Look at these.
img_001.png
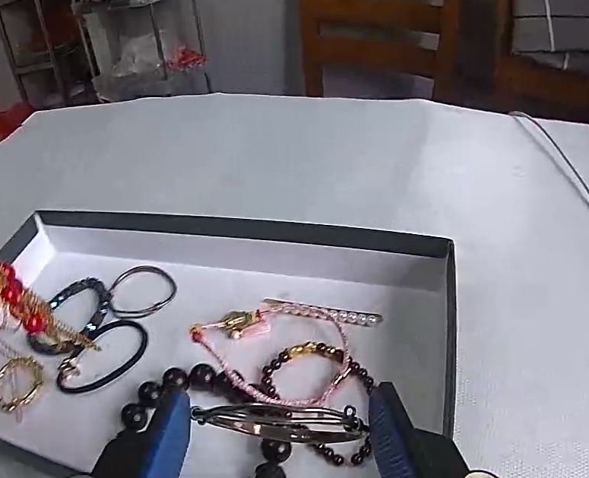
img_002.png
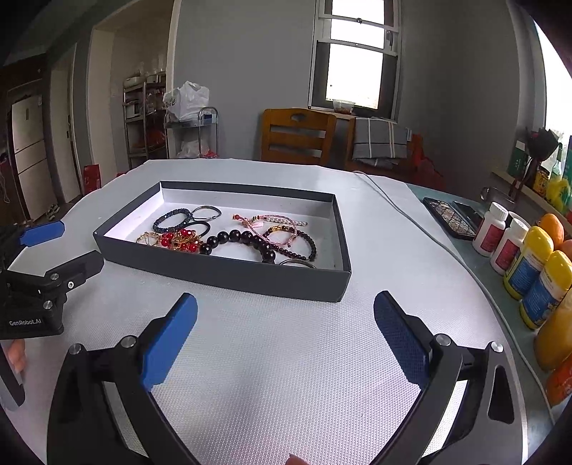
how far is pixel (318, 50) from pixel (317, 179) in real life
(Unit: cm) 110.4
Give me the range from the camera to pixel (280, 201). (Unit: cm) 32.9
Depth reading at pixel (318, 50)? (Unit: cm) 96.6
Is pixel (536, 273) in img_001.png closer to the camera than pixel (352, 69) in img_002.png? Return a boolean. true
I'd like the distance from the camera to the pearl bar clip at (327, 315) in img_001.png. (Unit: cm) 26.3
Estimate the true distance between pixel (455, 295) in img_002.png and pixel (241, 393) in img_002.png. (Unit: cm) 25.9
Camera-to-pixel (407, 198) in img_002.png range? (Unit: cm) 44.2
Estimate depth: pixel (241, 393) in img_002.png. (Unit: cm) 12.3
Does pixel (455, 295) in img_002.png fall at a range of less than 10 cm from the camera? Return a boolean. false
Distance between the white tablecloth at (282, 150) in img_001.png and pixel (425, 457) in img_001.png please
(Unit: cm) 36.7
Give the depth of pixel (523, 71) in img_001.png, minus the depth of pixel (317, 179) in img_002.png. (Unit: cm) 42.7
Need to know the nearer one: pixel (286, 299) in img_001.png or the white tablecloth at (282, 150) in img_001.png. pixel (286, 299) in img_001.png
